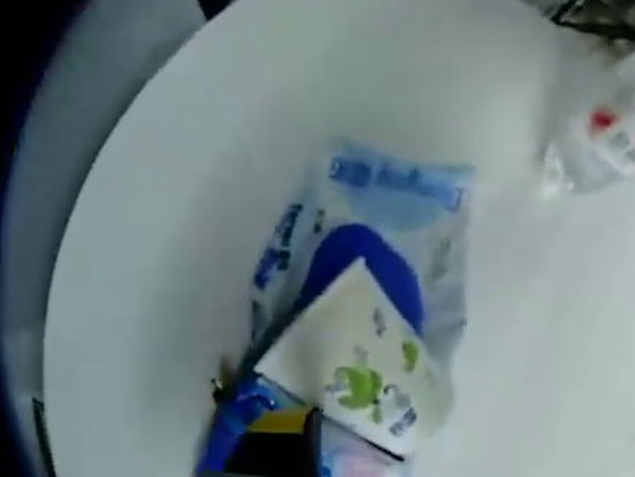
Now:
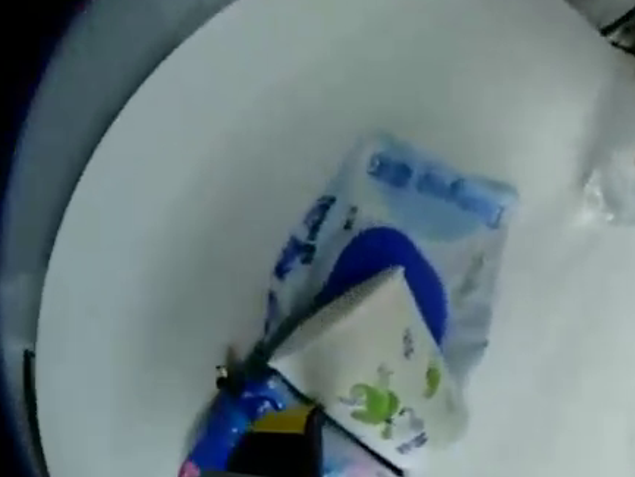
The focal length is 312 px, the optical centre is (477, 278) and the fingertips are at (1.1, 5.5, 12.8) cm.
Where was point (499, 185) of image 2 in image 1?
[455, 169]
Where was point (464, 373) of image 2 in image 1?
[446, 355]
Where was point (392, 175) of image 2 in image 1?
[351, 175]
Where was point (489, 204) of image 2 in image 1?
[447, 188]
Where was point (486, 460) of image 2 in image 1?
[486, 439]
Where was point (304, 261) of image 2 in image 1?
[280, 268]
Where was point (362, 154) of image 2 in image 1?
[324, 161]
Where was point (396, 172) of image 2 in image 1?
[355, 172]
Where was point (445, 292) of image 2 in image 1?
[416, 279]
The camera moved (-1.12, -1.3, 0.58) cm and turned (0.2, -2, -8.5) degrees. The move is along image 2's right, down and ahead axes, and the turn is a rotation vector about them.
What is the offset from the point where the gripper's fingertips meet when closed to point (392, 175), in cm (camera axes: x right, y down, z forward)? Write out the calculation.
In image 1: (351, 175)
Lens distortion: too large to triangulate
Depth by eye ≈ 17.8 cm
Right of the camera ≈ -5.2 cm
Down from the camera ≈ -6.3 cm
From the fingertips = (right, down, depth) − fingertips = (-5.2, -6.3, 17.8) − (1.1, 5.5, 12.8) = (-6.3, -11.8, 5.0) cm
Is that point where the fingertips would close? no
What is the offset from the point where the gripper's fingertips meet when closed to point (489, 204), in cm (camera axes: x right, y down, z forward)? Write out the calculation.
In image 1: (447, 188)
Lens distortion: small
Without the rotation = (447, 188) rotated by (-0.2, 2, 8.5) degrees = (471, 187)
Parallax in x = 471 − 489 = -18 px
Pixels from centre = 471 − 477 = -6 px
Depth = (focal length × move right − pixels from centre × move ahead) / parallax = (312 × (-1.12) − (-6) × 0.58) / (-18) = (-349.44 − (-3.48)) / (-18) = -345.96 / (-18) = 19.2 cm
Right of the camera = (x − centre x) × depth / focal length = (489 − 477) × 19.2 / 312 = 0.7 cm
Down from the camera = (y − centre y) × depth / focal length = (204 − 278) × 19.2 / 312 = -4.6 cm
From the fingertips = (right, down, depth) − fingertips = (0.7, -4.6, 19.2) − (1.1, 5.5, 12.8) = (-0.4, -10.1, 6.4) cm
Is that point where the fingertips would close? no
